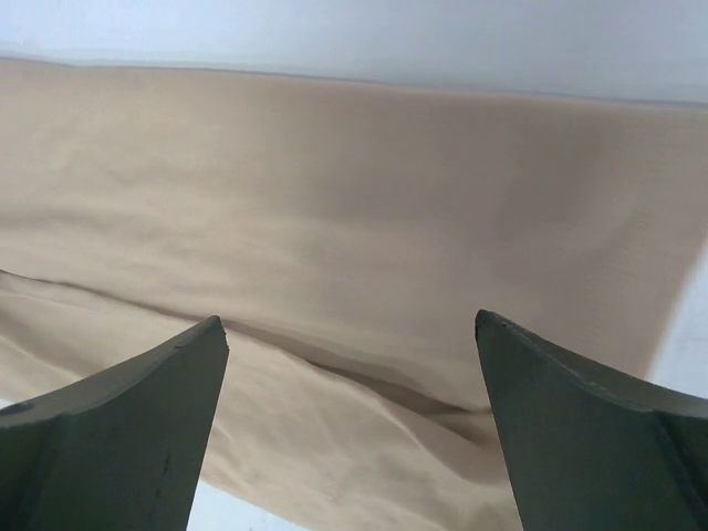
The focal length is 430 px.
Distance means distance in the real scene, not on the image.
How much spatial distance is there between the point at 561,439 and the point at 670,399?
2.4 cm

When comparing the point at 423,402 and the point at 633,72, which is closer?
the point at 633,72

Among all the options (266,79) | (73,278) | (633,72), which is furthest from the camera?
(73,278)

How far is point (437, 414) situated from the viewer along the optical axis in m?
0.223

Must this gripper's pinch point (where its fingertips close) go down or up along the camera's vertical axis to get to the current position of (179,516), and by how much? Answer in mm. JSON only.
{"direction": "down", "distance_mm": 45}

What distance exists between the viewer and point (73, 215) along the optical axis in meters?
0.271

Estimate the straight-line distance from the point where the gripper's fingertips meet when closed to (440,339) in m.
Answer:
0.085

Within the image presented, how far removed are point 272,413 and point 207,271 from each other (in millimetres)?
97

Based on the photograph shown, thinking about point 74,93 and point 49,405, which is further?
point 74,93

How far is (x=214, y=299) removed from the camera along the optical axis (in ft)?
0.855

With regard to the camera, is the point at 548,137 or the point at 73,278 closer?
the point at 548,137

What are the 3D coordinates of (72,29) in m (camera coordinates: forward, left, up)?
(0.228, 0.149, 0.127)

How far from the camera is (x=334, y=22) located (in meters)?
0.188

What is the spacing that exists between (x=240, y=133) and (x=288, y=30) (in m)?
0.054

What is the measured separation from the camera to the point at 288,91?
205mm

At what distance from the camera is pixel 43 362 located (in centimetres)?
33.5

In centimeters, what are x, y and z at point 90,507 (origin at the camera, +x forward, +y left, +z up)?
(7.3, 4.5, -4.1)

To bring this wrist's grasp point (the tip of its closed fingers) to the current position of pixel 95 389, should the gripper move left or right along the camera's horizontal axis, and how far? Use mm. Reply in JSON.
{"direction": "left", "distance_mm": 50}

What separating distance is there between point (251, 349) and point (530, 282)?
16.0 cm

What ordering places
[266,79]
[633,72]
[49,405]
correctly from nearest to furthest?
[49,405], [633,72], [266,79]

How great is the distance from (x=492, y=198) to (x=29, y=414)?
0.177 meters

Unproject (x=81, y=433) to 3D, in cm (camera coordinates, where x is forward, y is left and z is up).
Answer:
(7.1, 4.5, -2.7)

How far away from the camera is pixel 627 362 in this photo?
18.7 cm

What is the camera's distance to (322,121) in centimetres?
20.5

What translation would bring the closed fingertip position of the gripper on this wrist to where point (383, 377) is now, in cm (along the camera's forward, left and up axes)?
(8.1, -1.7, -4.0)

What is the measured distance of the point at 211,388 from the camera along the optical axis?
133mm

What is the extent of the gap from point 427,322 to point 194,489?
0.134 metres
